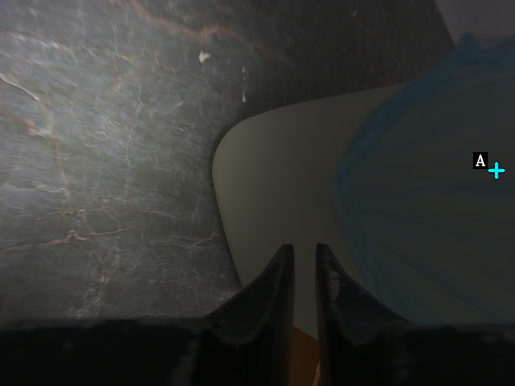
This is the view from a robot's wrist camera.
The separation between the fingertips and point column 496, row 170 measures 3.4 inches.
